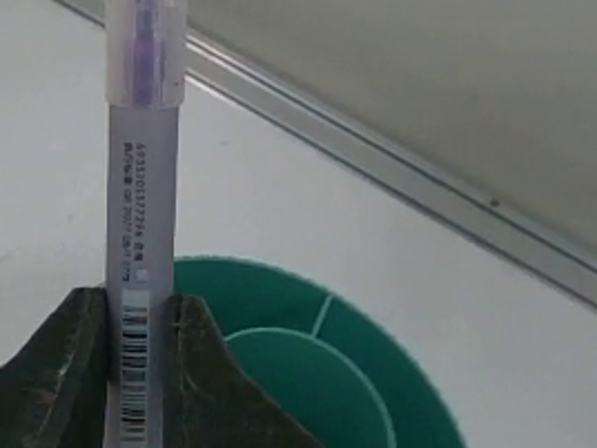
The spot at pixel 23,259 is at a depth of 38 centimetres.
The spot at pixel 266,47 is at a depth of 61 centimetres.
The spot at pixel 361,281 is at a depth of 45 centimetres.
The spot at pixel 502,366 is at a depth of 46 centimetres.
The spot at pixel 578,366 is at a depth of 48 centimetres.
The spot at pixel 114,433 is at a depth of 15 centimetres.
